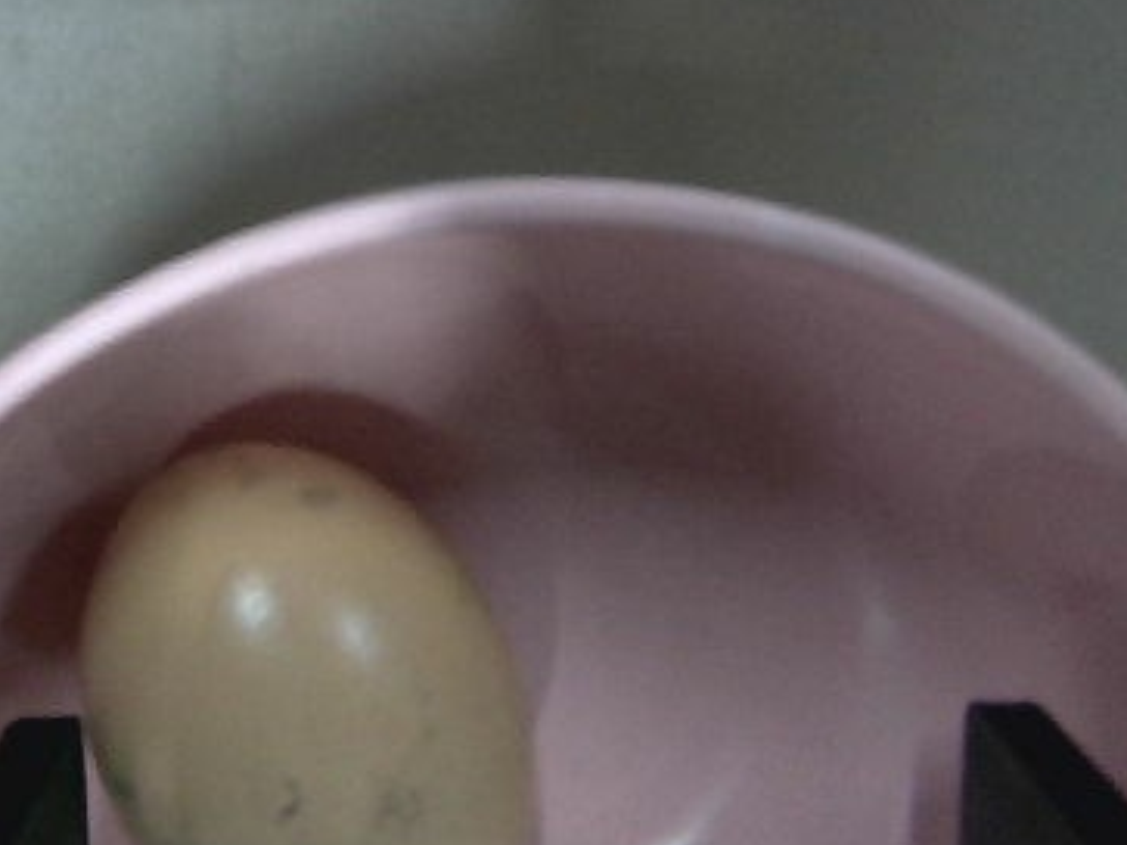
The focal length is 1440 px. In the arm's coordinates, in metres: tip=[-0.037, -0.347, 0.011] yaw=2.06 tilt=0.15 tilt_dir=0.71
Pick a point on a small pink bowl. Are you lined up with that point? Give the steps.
Small pink bowl: pixel (796, 504)
Going straight down, the gripper lands at: (510, 744)
Error right in the image ≈ 0.032 m
Error up in the image ≈ 0.027 m
Image right, in the arm's axes = (cos(yaw), sin(yaw)) = (cos(2.06), sin(2.06)) = (-0.470, 0.883)
Image up, in the arm's axes = (-sin(yaw), cos(yaw)) = (-0.883, -0.470)
Move = error right × image right + error up × image up = 0.032 × (-0.470, 0.883) + 0.027 × (-0.883, -0.470) = (-0.039, 0.016) m
Goal = tip + move = (-0.037, -0.347) + (-0.039, 0.016) = (-0.076, -0.331) m
Length of the move = √((-0.039)² + 0.016²) = 0.042 m
Lined up (within 0.02 m)? 0.042 ≥ 0.02, so no
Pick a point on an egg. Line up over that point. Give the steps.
Egg: pixel (296, 737)
Going straight down, the gripper lands at: (510, 744)
Error right in the image ≈ -0.023 m
Error up in the image ≈ 0.016 m
Image right, in the arm's axes = (cos(yaw), sin(yaw)) = (cos(2.06), sin(2.06)) = (-0.470, 0.883)
Image up, in the arm's axes = (-sin(yaw), cos(yaw)) = (-0.883, -0.470)
Move = error right × image right + error up × image up = -0.023 × (-0.470, 0.883) + 0.016 × (-0.883, -0.470) = (-0.003, -0.028) m
Goal = tip + move = (-0.037, -0.347) + (-0.003, -0.028) = (-0.040, -0.375) m
Length of the move = √((-0.003)² + (-0.028)²) = 0.028 m
Lined up to begin with (within 0.02 m)? 0.028 ≥ 0.02, so no
